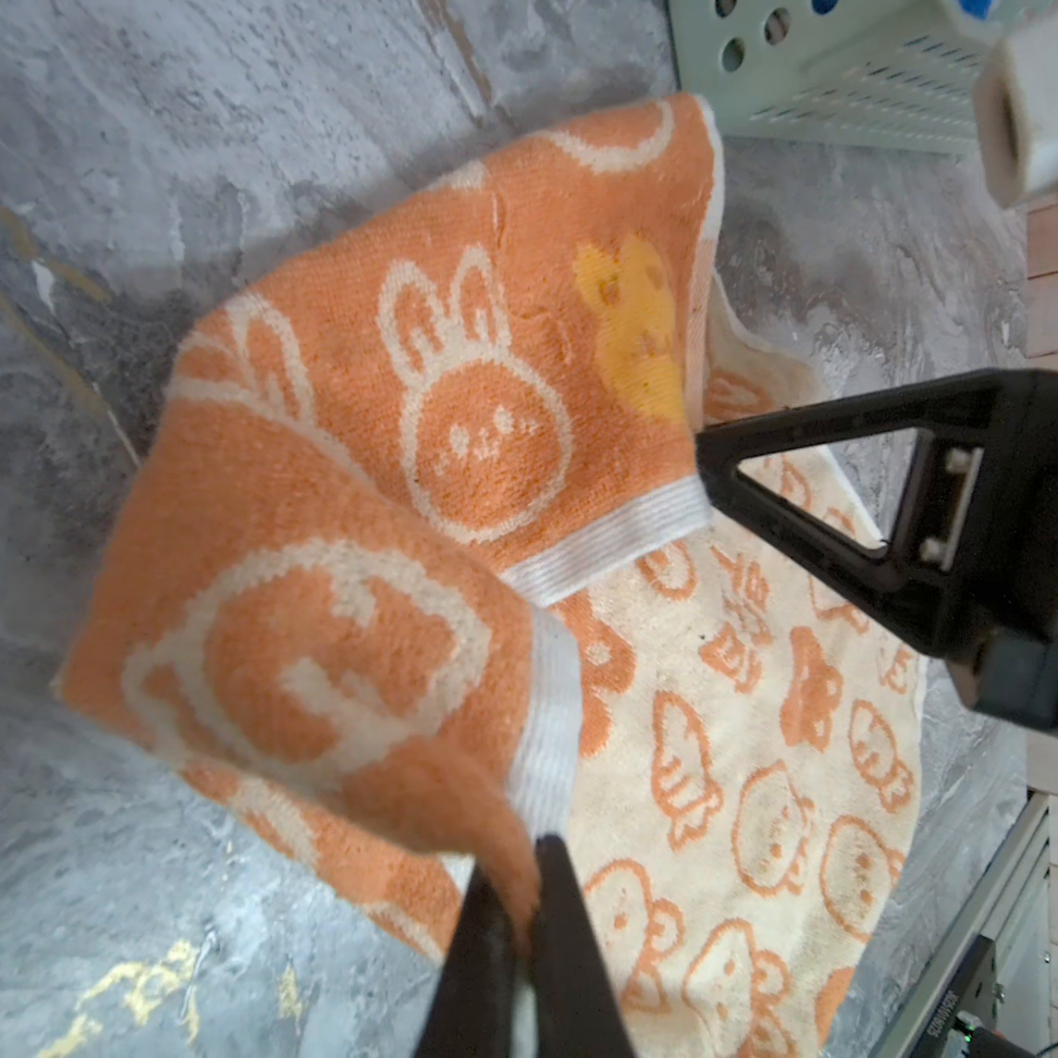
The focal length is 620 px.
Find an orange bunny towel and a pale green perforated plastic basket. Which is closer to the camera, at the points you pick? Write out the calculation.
Orange bunny towel: pixel (425, 447), depth ≈ 14.7 cm
Pale green perforated plastic basket: pixel (864, 73), depth ≈ 19.0 cm
Comparison: 14.7 < 19.0
Answer: orange bunny towel
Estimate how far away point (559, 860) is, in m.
0.087
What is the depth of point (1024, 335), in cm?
52.4
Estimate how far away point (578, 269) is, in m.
0.170
